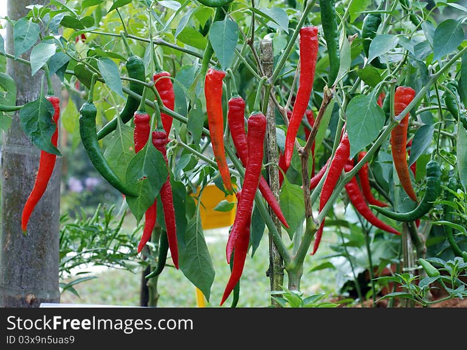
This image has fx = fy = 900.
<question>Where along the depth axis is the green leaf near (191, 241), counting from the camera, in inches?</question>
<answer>28.2 in</answer>
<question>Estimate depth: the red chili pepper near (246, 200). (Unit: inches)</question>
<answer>25.9 in</answer>
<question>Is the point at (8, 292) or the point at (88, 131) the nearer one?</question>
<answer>The point at (88, 131)</answer>
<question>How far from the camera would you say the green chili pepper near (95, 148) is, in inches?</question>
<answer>25.2 in</answer>
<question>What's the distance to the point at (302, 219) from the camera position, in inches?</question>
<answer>28.6 in</answer>
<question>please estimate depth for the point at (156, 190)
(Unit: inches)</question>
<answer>25.4 in</answer>
